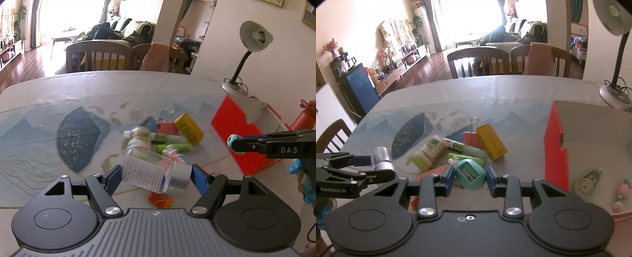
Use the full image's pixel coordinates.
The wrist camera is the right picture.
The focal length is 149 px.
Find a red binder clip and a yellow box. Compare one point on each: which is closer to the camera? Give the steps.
Red binder clip: pixel (472, 138), depth ≈ 33.3 cm
Yellow box: pixel (492, 144), depth ≈ 28.4 cm
Comparison: 28.4 < 33.3
Closer to the camera: yellow box
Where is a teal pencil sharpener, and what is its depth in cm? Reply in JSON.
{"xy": [470, 175], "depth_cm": 13.4}
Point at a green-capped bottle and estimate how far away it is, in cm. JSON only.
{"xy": [427, 155], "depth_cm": 29.5}
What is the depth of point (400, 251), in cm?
3.3
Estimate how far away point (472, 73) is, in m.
2.199
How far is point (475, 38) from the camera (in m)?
2.804
